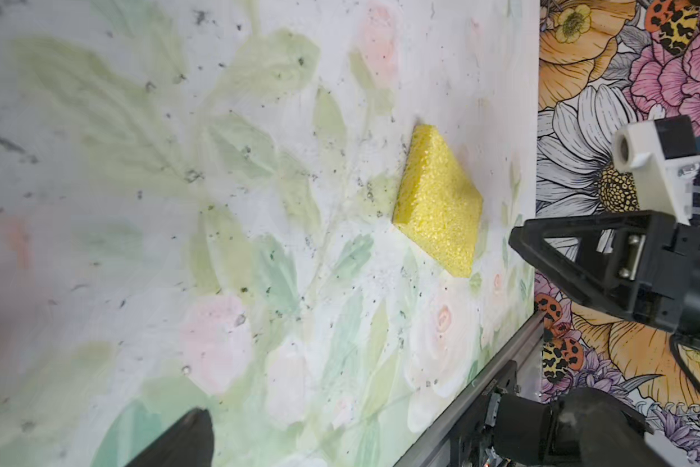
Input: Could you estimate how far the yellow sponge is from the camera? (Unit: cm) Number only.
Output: 29.3
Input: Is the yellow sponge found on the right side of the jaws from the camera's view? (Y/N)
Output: Y
